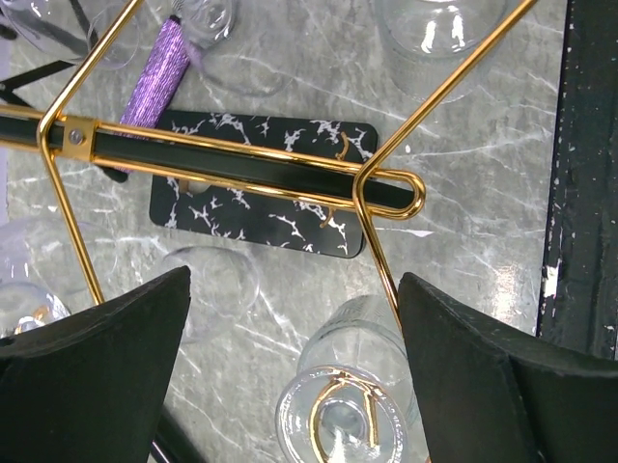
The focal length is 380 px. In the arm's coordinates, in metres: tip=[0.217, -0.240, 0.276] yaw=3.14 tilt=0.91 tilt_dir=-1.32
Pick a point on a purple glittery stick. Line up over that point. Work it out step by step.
Purple glittery stick: pixel (168, 60)
Going straight down, the gripper lands at: (379, 248)
Error right in the image ≈ -0.235 m
Error up in the image ≈ 0.212 m
Image right, in the arm's axes = (cos(yaw), sin(yaw)) = (cos(3.14), sin(3.14)) = (-1.000, 0.002)
Image up, in the arm's axes = (-sin(yaw), cos(yaw)) = (-0.002, -1.000)
Move = error right * image right + error up * image up = -0.235 * (-1.000, 0.002) + 0.212 * (-0.002, -1.000) = (0.235, -0.212) m
New position = tip + move = (0.217, -0.240) + (0.235, -0.212) = (0.452, -0.452) m
Length of the move = sqrt(0.235^2 + (-0.212)^2) = 0.316 m
Lined up already (within 0.02 m)? 0.316 >= 0.02, so no
